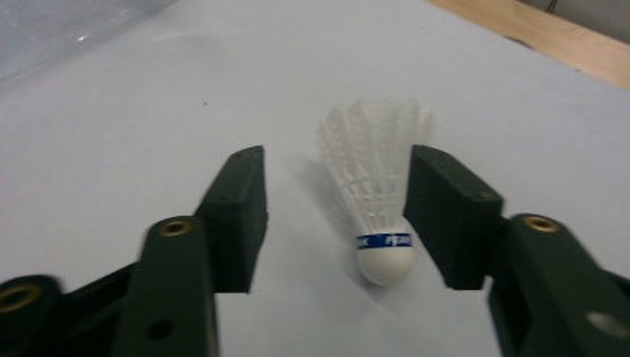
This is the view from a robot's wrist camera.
### checking depth order, pixel (180, 180) or pixel (278, 323) nearer the camera? Return JSON.
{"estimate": "pixel (278, 323)"}

### Could you estimate how far pixel (354, 320) is from the camera? [millimeters] Return JSON.
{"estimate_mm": 150}

### At which pixel can you see the white feather shuttlecock, and how far away, in millimeters? Return JSON.
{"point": [376, 201], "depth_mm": 161}

